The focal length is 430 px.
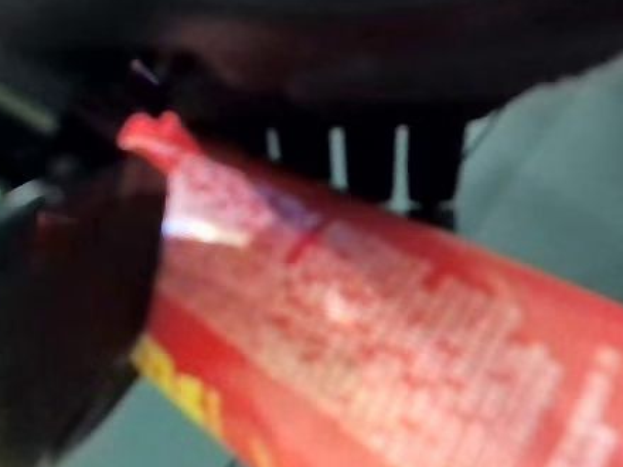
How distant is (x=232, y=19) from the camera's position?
52 millimetres

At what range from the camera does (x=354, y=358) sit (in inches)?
3.15

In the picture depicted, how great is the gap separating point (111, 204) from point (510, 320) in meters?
0.072

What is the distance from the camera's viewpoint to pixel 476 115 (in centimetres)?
7.3

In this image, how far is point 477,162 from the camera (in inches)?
12.50

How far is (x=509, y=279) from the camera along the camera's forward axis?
0.079 metres

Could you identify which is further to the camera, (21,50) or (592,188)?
(592,188)

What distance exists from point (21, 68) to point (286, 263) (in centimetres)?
5.4

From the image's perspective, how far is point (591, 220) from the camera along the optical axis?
0.280 meters

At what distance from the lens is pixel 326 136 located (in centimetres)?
11.2

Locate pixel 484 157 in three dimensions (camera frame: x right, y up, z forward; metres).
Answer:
(0.135, 0.059, 0.317)

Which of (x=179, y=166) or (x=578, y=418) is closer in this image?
(x=578, y=418)

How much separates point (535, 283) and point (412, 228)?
0.088ft

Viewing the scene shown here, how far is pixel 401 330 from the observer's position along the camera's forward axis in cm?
7.9

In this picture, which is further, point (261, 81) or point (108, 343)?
point (108, 343)

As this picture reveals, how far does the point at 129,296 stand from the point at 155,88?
0.136ft

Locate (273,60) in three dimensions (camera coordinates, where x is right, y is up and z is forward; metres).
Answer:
(-0.005, 0.024, 0.058)
